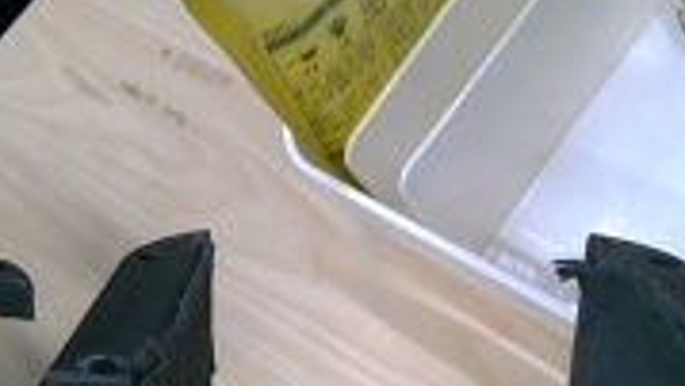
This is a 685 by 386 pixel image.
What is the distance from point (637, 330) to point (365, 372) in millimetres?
196

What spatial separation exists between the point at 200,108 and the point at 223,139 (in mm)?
24

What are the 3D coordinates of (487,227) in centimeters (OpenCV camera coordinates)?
(4.7, 1.2, 27.3)

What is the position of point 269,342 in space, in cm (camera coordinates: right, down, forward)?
(-2.6, 5.4, 29.6)

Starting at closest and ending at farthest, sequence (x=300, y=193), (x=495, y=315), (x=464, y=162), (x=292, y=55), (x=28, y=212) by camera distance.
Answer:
1. (x=292, y=55)
2. (x=464, y=162)
3. (x=495, y=315)
4. (x=300, y=193)
5. (x=28, y=212)

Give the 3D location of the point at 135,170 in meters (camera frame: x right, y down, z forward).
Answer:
(-0.092, -0.010, 0.366)

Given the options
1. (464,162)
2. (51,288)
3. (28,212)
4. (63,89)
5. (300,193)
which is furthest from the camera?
(63,89)

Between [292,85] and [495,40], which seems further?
[495,40]

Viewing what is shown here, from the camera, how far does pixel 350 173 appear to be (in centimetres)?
25.9

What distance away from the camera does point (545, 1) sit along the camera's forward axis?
24.4 centimetres

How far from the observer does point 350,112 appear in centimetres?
24.3

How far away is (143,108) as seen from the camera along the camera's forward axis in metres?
0.384

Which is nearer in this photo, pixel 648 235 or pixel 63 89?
pixel 648 235

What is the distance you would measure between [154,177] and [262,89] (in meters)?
0.157

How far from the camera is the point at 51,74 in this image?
16.71 inches

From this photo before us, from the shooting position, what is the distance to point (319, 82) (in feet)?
0.753

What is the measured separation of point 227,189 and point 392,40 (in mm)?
124

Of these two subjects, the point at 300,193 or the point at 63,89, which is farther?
the point at 63,89

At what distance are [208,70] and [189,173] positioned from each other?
5.5 centimetres

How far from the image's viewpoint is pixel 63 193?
0.377m

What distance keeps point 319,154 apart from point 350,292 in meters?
0.062

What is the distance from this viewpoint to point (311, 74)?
22.7 centimetres

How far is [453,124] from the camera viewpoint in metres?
0.235
